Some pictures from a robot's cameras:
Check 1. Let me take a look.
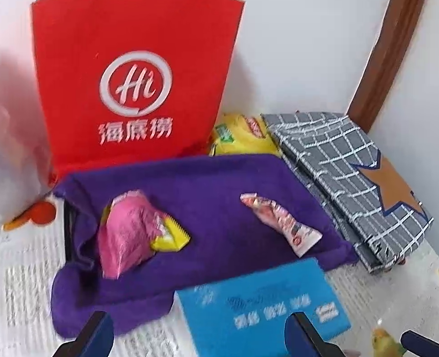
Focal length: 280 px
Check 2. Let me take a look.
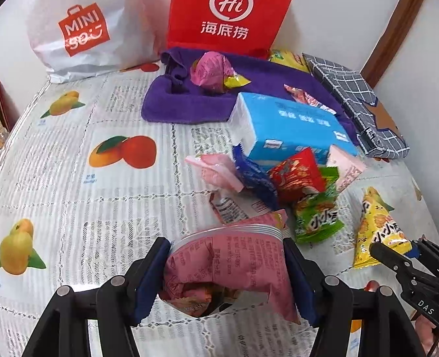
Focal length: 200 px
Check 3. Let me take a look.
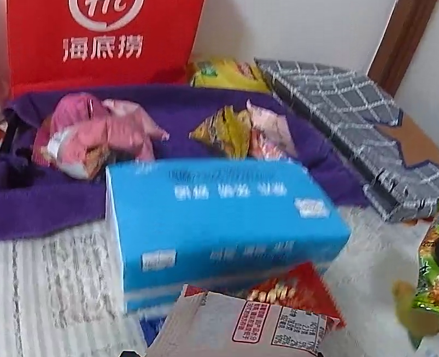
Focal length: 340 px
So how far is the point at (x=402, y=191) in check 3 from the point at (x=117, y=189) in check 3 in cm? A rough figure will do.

29

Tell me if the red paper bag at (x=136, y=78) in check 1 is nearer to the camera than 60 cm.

yes

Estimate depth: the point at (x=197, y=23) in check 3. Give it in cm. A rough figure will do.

39

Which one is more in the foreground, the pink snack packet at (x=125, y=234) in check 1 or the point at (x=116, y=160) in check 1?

pink snack packet at (x=125, y=234) in check 1

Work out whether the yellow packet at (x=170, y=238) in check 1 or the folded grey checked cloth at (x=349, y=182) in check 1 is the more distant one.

folded grey checked cloth

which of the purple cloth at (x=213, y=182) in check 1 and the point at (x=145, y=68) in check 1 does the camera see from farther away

purple cloth at (x=213, y=182) in check 1

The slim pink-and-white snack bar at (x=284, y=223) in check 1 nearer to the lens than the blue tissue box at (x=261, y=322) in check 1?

no

